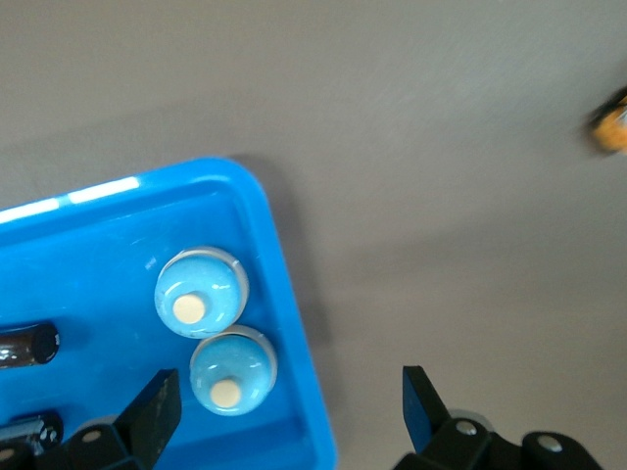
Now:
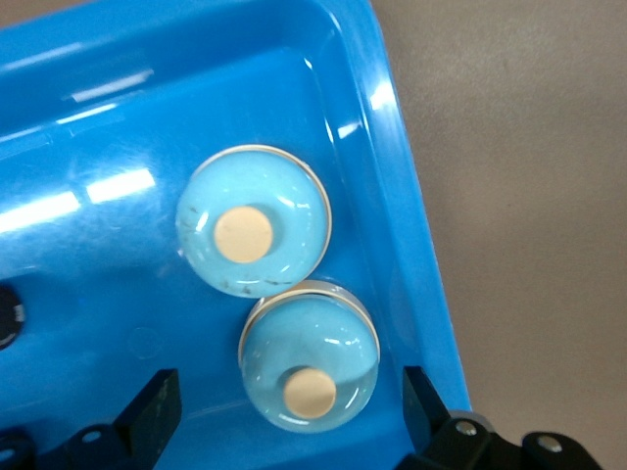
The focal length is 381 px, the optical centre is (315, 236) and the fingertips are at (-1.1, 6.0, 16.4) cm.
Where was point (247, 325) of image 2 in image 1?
[195, 352]
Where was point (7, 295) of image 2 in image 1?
[50, 328]
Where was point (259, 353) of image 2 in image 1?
[201, 369]
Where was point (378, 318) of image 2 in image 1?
[278, 346]
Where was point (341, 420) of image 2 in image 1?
[247, 408]
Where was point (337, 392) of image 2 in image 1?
[243, 392]
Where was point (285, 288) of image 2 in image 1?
[215, 333]
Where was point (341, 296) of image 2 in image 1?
[250, 335]
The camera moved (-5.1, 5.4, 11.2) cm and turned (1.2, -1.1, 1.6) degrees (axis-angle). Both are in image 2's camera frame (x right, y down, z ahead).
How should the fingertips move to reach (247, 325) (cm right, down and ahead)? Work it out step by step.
In image 1: (195, 352)
Lens distortion: small
Without the rotation = (195, 352) rotated by (-1.2, 1.1, -1.6) degrees = (206, 363)
Disparity in x = 206 − 247 = -41 px
Pixels from centre = 206 − 315 = -109 px
Depth = (focal length × move right − pixels from centre × move ahead) / disparity = (381 × (-5.1) − (-109) × 11.2) / (-41) = (-1943.1 − (-1220.8)) / (-41) = -722.3 / (-41) = 17.6 cm
Right of the camera = (x − centre x) × depth / focal length = (247 − 315) × 17.6 / 381 = -3.1 cm
Down from the camera = (y − centre y) × depth / focal length = (325 − 236) × 17.6 / 381 = 4.1 cm
Offset = (right, down, depth) − fingertips = (-3.1, 4.1, 17.6) − (-1.1, 6.0, 16.4) = (-2.0, -1.9, 1.2) cm
If I closed now, would that point be between the fingertips? maybe
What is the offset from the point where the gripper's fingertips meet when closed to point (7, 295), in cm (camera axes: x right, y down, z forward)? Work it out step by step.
In image 1: (50, 328)
Lens distortion: small
Without the rotation = (50, 328) rotated by (-1.2, 1.1, -1.6) degrees = (62, 342)
Disparity in x = 62 − 7 = 55 px
Pixels from centre = 62 − 315 = -253 px
Depth = (focal length × move right − pixels from centre × move ahead) / disparity = (381 × (-5.1) − (-253) × 11.2) / 55 = (-1943.1 − (-2833.6)) / 55 = 890.5 / 55 = 16.2 cm
Right of the camera ≈ -13.3 cm
Down from the camera ≈ 2.5 cm
Offset = (right, down, depth) − fingertips = (-13.3, 2.5, 16.2) − (-1.1, 6.0, 16.4) = (-12.2, -3.5, -0.2) cm
If I closed now, would that point be between the fingertips? no
